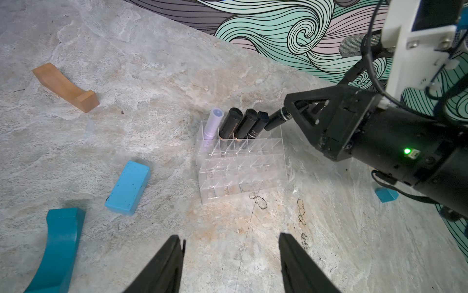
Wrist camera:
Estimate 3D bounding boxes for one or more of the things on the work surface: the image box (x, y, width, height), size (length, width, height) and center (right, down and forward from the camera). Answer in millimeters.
- wooden arch block: [32, 63, 67, 50]; [85, 27, 24]; [-247, -77, 242] mm

